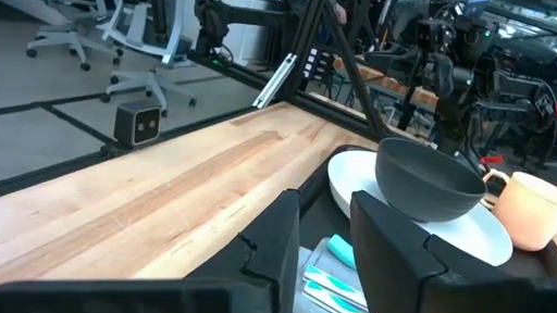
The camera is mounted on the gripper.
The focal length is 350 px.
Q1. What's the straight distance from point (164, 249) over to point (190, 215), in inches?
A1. 2.1 in.

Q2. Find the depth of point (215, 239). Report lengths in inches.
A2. 13.8 in.

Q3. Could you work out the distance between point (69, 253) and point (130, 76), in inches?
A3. 113.3 in.

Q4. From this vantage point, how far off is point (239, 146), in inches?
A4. 21.1 in.

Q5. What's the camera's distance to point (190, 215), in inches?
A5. 14.6 in.

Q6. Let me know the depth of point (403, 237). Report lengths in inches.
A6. 2.9 in.

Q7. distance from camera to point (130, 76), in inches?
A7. 113.4 in.

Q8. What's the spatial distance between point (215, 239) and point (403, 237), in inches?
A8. 11.7 in.

